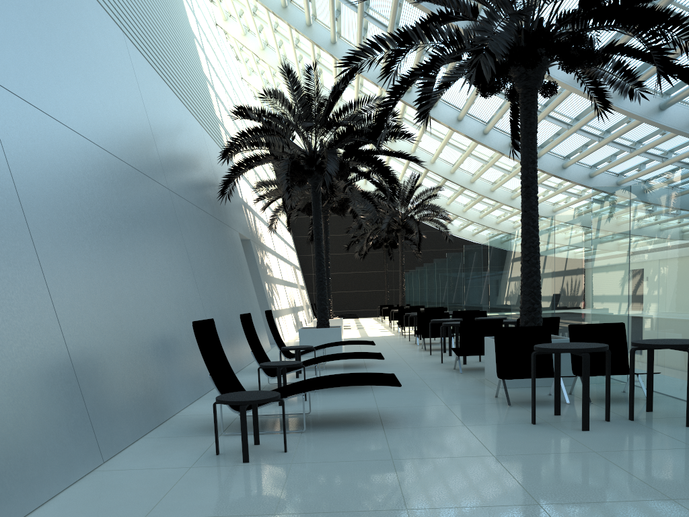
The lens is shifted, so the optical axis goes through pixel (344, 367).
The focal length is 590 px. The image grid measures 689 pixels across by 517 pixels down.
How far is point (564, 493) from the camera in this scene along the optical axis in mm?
3808

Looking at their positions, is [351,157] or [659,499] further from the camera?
[351,157]

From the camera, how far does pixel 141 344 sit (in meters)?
6.60

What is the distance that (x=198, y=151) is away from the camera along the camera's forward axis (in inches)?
515

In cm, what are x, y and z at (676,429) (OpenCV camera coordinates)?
(304, 57, 538)

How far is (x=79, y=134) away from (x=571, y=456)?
5.95 m

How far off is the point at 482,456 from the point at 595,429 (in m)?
1.46

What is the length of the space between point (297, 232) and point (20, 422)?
35.4 meters

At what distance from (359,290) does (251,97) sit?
13167 millimetres

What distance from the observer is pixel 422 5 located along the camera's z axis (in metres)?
13.2

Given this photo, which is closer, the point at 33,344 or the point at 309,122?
the point at 33,344

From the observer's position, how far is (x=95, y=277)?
19.1 ft

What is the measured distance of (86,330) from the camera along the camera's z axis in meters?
5.33

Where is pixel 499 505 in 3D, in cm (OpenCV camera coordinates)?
(96, 86, 364)

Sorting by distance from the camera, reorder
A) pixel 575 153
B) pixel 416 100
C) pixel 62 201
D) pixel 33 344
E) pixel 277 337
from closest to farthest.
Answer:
pixel 33 344
pixel 62 201
pixel 416 100
pixel 277 337
pixel 575 153

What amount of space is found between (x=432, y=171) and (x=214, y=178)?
1369cm

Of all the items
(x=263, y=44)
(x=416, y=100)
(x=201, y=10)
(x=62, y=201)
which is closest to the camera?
(x=62, y=201)

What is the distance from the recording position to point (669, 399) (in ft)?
22.4

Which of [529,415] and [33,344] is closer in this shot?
[33,344]

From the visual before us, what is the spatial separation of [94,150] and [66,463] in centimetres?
402

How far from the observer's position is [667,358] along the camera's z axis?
7029 millimetres

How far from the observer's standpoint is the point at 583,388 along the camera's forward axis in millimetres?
5421

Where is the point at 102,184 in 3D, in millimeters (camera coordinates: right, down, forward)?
(-2759, -2085, 6690)
